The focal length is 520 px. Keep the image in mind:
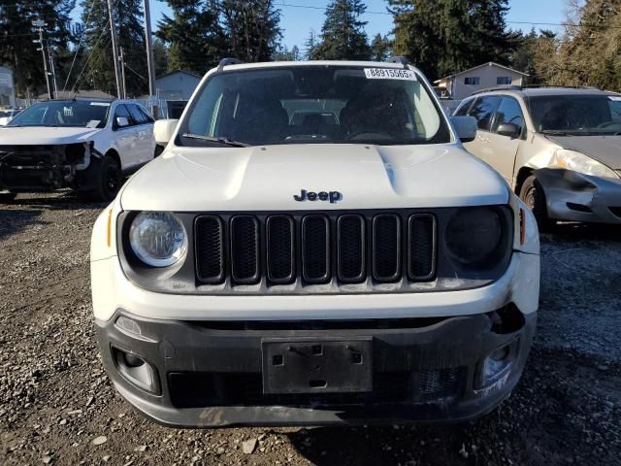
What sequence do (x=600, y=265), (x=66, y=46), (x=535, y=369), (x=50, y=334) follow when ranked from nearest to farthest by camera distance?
(x=535, y=369) → (x=50, y=334) → (x=600, y=265) → (x=66, y=46)

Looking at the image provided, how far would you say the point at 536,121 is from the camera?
6.64m

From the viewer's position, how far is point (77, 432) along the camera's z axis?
2.64 meters

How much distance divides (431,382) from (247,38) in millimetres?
65668

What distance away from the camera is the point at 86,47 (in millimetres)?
74062

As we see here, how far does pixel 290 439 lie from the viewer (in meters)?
2.60

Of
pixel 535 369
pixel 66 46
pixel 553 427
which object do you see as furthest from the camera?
pixel 66 46

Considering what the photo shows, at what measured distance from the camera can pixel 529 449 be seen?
246cm

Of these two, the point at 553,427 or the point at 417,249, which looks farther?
the point at 553,427

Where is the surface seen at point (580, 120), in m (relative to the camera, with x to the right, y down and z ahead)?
(3.46, -1.44, 6.70)

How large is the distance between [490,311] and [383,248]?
479 mm

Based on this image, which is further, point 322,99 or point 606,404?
point 322,99

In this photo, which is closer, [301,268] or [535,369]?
[301,268]

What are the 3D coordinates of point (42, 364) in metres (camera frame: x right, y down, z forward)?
(-1.70, 0.83, 3.31)

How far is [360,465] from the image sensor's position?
239 cm

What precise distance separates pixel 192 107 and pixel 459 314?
2.28 meters

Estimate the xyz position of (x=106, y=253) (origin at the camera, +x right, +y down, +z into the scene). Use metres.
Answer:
(-0.86, 0.09, 2.21)

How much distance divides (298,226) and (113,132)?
27.1 ft

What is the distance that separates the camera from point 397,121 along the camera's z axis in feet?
10.9

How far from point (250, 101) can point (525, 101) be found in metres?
4.87

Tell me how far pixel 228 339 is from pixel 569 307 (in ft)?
10.5

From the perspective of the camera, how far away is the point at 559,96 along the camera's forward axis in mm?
6895

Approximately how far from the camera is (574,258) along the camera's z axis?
5.34 metres
